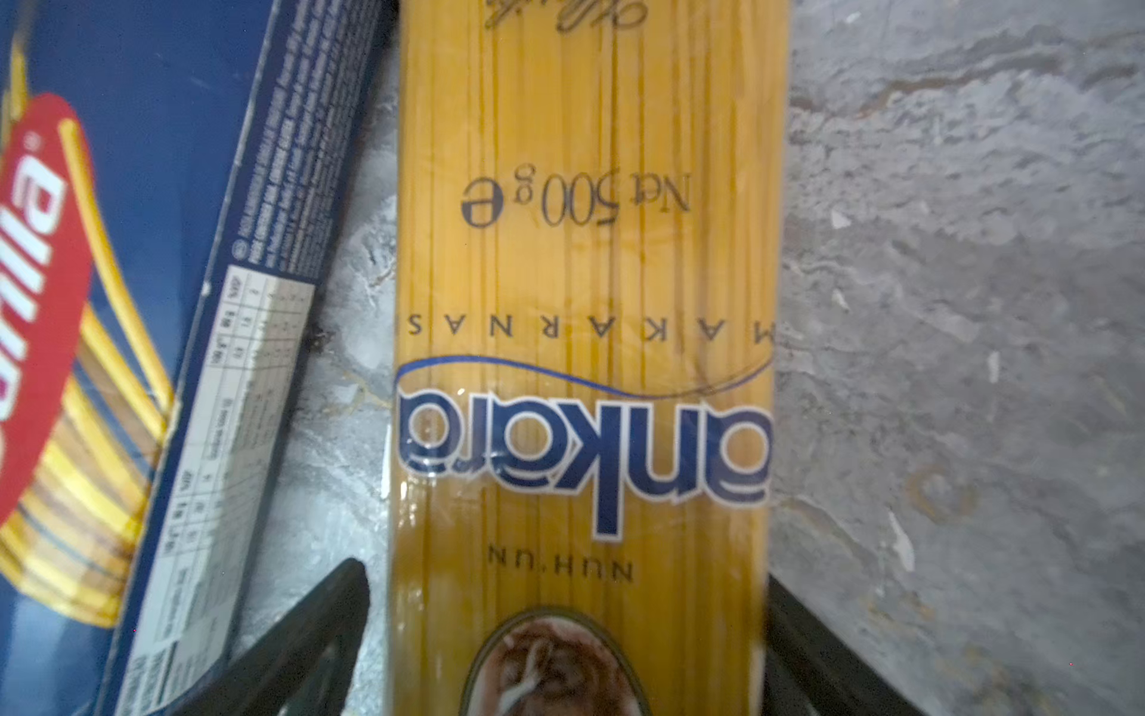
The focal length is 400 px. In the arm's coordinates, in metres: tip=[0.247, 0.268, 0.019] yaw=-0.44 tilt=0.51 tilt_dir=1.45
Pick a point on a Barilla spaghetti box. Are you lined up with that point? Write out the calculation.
Barilla spaghetti box: at (180, 110)
Going straight down, the gripper lands at: (540, 579)
Error right in the picture ≈ -0.062 m
Error up in the picture ≈ 0.092 m
Picture right, in the arm's axes = (cos(yaw), sin(yaw)) = (cos(-0.44), sin(-0.44)) = (0.905, -0.426)
Picture up, in the arm's axes = (-sin(yaw), cos(yaw)) = (0.426, 0.905)
Move = error right * picture right + error up * picture up = -0.062 * (0.905, -0.426) + 0.092 * (0.426, 0.905) = (-0.017, 0.110) m
New position = tip + move = (0.247, 0.268) + (-0.017, 0.110) = (0.230, 0.378) m
Distance to move = sqrt((-0.017)^2 + 0.110^2) = 0.111 m
Lined up (within 0.02 m)? 0.111 >= 0.02, so no
